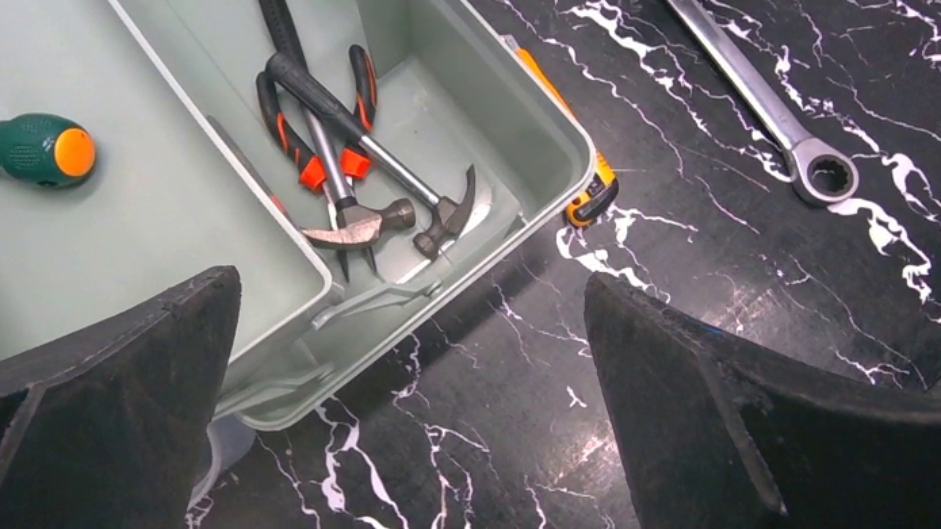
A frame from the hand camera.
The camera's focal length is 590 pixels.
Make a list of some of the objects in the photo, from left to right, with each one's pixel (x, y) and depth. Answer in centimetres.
black and orange pliers: [355, 164], 38.6 cm
claw hammer: [450, 218], 37.6 cm
yellow utility knife: [593, 200], 37.3 cm

